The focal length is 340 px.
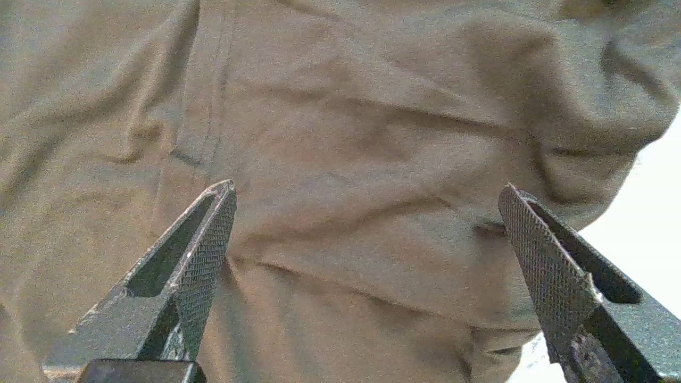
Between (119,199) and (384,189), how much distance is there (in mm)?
135

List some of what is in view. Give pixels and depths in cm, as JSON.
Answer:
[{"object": "garment", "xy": [361, 213], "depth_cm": 14.3}]

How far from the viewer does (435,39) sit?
138mm

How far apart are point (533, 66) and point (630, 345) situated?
0.103 metres

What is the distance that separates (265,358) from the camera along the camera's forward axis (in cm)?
15.6

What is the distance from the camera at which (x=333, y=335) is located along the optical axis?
150 mm

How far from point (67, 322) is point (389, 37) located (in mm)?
218

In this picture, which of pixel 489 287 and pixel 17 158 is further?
pixel 17 158

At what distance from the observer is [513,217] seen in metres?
0.107

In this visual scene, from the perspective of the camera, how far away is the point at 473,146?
0.453 feet

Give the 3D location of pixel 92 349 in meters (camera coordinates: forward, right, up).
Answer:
(0.060, -0.044, -0.028)

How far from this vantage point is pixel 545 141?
132 mm

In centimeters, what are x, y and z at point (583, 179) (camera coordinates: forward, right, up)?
(12.7, 9.1, 0.5)

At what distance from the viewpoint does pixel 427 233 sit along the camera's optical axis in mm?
139

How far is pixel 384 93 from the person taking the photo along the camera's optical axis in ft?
0.471

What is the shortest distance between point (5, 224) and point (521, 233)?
25.3 centimetres
